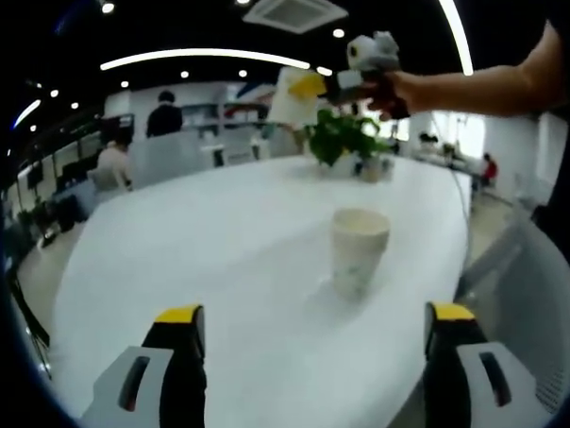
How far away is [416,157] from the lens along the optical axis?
2.897 metres

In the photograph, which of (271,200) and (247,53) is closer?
(271,200)

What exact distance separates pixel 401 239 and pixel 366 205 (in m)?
0.190

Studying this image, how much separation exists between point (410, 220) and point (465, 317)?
17.97 inches

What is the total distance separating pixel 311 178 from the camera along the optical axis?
834 millimetres

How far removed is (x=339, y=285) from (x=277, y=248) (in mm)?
148

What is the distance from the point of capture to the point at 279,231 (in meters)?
0.423

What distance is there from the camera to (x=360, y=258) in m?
0.208

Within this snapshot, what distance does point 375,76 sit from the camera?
8.24 inches

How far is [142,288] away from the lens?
256 mm

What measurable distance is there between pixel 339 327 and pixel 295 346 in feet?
0.187

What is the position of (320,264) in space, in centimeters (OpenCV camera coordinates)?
(5.7, 8.2, 32.0)

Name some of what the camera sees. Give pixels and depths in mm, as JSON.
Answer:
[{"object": "leafy green potted plant", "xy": [342, 135], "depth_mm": 722}, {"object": "broad white worktop", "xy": [202, 264], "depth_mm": 324}]

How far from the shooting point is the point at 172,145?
971 millimetres

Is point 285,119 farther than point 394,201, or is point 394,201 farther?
point 394,201

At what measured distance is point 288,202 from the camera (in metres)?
0.577

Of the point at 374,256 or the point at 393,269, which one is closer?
the point at 374,256

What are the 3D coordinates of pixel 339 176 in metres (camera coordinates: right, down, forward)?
(0.238, -0.168, 0.856)
